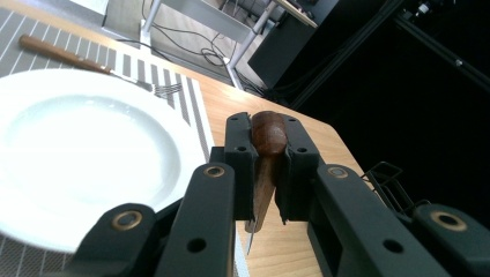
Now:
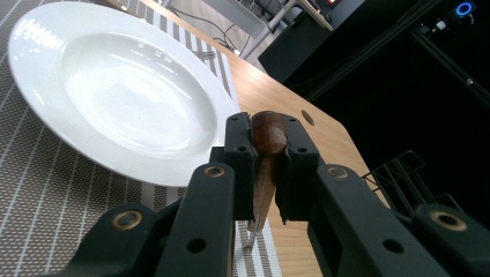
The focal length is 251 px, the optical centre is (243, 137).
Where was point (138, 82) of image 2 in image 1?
[96, 136]
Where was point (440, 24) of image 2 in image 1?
[423, 8]
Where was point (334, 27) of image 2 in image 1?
[318, 23]
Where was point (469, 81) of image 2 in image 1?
[458, 62]
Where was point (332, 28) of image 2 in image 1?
[315, 24]
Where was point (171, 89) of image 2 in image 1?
[133, 135]
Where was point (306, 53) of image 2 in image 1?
[294, 52]
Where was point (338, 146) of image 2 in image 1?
[325, 151]
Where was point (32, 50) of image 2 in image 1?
out of view
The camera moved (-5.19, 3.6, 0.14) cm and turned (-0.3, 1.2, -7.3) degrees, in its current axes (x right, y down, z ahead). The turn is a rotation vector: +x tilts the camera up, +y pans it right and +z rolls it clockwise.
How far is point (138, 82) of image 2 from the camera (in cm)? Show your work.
Match in image 1: (96, 136)
Lens distortion: small
Corrected for the turn = (96, 136) rotated by (0.3, -1.2, 7.3) degrees = (90, 115)
Disparity in x = 90 − 138 = -48 px
Pixels from centre = 90 − 243 = -153 px
Depth = (focal length × move right − pixels from centre × move ahead) / disparity = (251 × (-5.19) − (-153) × 0.14) / (-48) = (-1302.69 − (-21.42)) / (-48) = -1281.27 / (-48) = 26.7 cm
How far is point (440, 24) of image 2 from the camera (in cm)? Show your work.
Match in image 1: (423, 8)
Lens distortion: small
Corrected for the turn = (423, 8) rotated by (0.3, -1.2, 7.3) degrees = (430, 32)
Disparity in x = 430 − 440 = -10 px
Pixels from centre = 430 − 243 = 187 px
Depth = (focal length × move right − pixels from centre × move ahead) / disparity = (251 × (-5.19) − 187 × 0.14) / (-10) = (-1302.69 − 26.18) / (-10) = -1328.87 / (-10) = 132.9 cm
